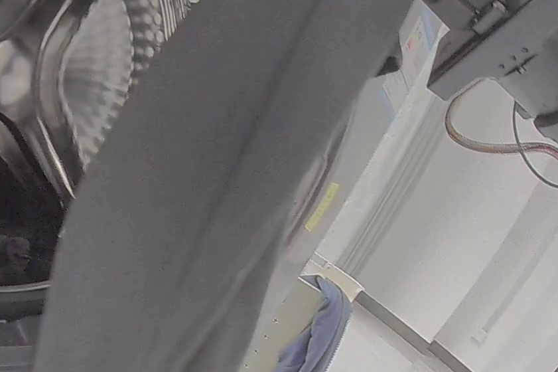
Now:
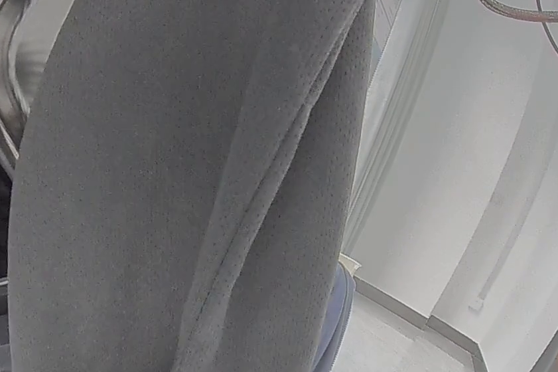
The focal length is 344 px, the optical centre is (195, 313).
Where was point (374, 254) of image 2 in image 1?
[384, 273]
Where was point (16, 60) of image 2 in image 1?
[65, 76]
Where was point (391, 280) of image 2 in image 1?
[399, 299]
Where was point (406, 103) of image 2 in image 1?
[436, 130]
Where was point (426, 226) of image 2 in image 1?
[440, 253]
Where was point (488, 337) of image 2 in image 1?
[485, 370]
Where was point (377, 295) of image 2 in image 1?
[383, 313]
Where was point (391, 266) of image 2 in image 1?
[400, 286]
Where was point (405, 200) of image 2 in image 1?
[423, 225]
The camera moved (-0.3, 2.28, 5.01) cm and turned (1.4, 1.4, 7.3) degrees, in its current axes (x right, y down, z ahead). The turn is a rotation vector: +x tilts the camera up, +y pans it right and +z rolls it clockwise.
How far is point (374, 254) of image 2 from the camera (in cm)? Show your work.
Match in image 1: (384, 273)
Lens distortion: too large to triangulate
Depth by eye ~ 210.6 cm
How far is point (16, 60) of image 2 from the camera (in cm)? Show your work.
Match in image 1: (65, 76)
Lens distortion: too large to triangulate
Depth by eye ~ 30.1 cm
